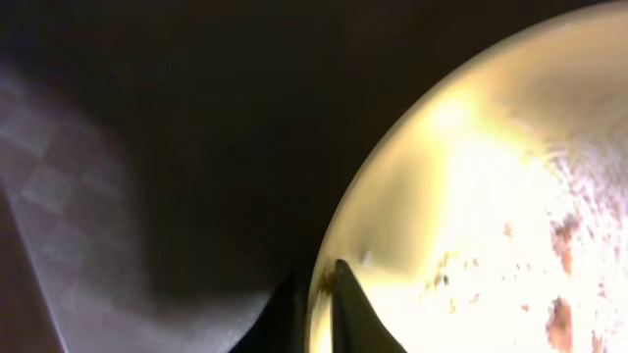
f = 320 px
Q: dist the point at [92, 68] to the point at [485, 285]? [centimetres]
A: Looks like 13.9cm.
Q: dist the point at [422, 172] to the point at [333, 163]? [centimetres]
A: Looks like 2.8cm.
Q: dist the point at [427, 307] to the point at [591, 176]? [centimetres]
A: Looks like 6.9cm.
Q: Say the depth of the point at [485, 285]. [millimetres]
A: Around 106mm.
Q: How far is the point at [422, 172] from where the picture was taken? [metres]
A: That's 0.099m.
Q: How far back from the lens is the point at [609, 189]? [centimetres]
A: That's 10.4cm.
